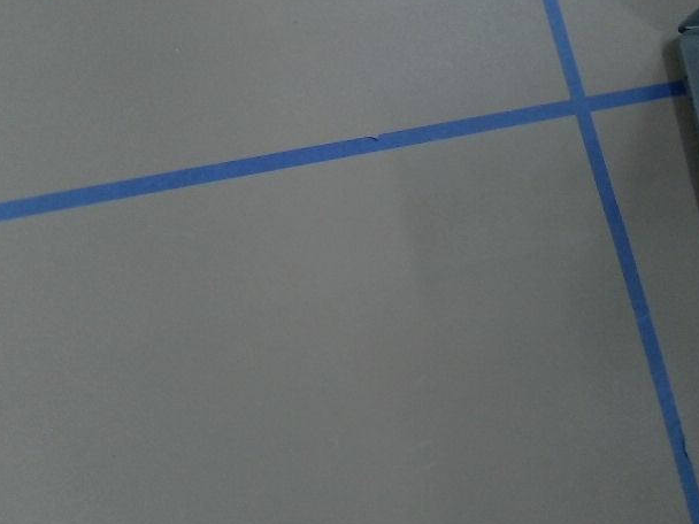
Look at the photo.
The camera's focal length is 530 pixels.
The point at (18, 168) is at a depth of 29.6 centimetres.
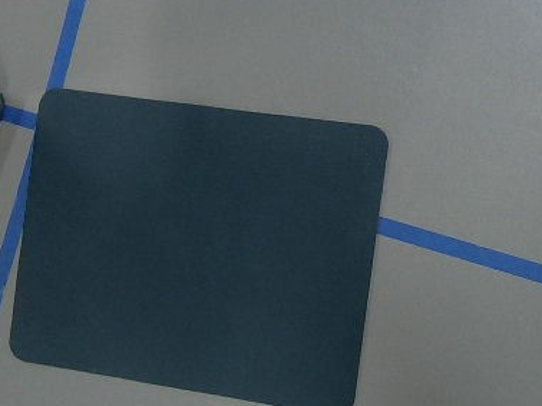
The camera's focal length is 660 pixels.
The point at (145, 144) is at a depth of 39.5 centimetres.
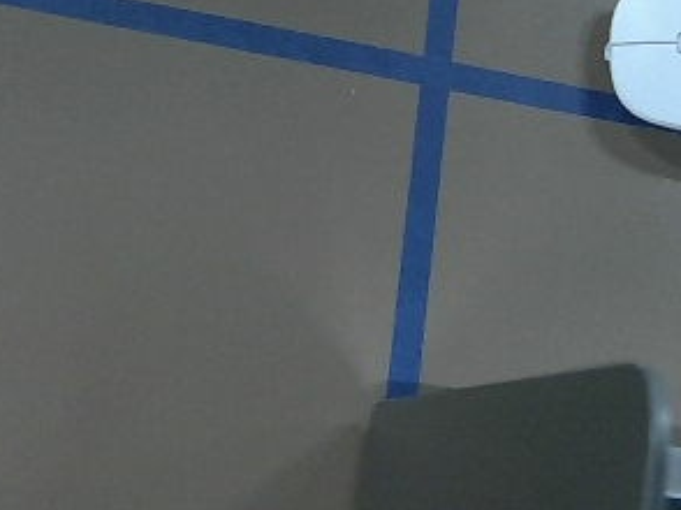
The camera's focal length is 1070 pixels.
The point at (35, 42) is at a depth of 33.1 centimetres.
